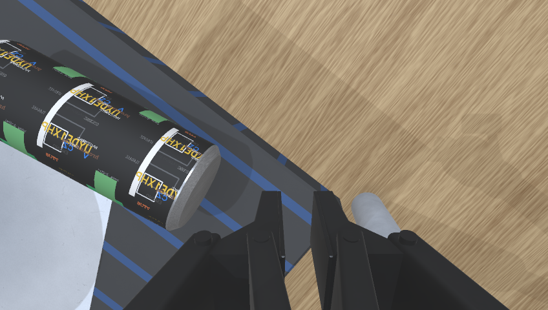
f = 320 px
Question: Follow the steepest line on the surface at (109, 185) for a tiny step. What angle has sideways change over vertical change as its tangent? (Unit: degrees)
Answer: Roughly 69°.

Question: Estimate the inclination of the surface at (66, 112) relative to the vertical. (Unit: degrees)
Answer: Roughly 59°.

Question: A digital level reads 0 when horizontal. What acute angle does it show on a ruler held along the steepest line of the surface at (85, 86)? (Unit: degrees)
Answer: Roughly 73°.

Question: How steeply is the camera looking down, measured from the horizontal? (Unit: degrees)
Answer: Roughly 78°.

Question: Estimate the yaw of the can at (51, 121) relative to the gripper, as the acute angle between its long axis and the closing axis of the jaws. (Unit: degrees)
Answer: Roughly 27°.

